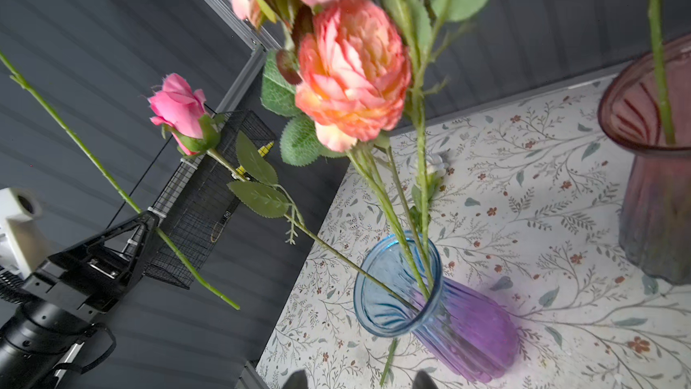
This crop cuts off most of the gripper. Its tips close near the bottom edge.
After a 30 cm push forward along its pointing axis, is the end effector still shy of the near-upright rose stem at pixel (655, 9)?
Nope
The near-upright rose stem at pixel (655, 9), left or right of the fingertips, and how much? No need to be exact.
Right 20 cm
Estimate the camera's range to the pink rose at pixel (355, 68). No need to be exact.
14 cm
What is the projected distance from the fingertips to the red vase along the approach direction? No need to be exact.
13 cm
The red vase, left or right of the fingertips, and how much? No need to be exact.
Right 25 cm
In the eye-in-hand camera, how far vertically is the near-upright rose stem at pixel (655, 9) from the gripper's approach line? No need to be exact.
Up 13 cm
